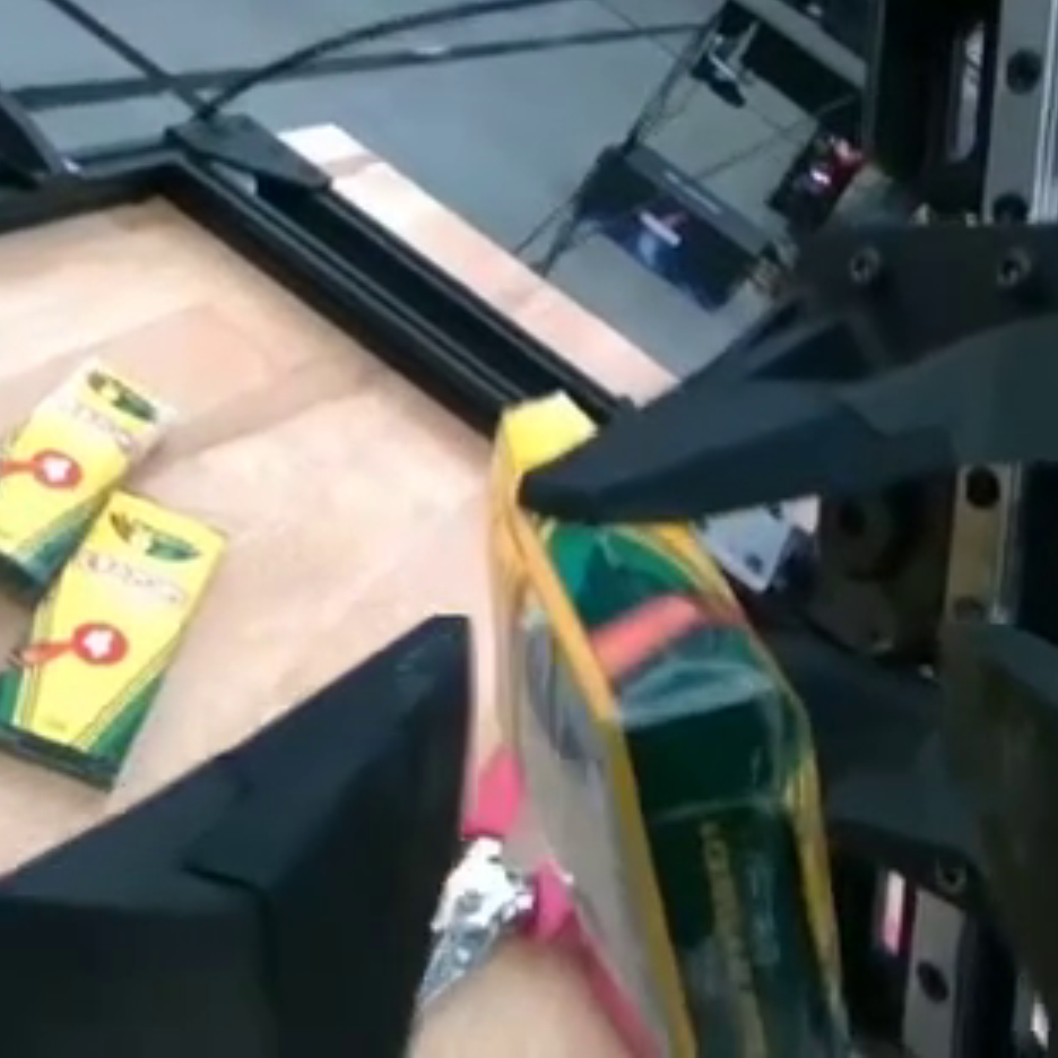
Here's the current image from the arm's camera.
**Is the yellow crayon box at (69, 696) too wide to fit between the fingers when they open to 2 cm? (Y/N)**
Y.

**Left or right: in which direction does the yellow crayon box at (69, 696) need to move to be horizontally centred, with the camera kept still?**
Right.

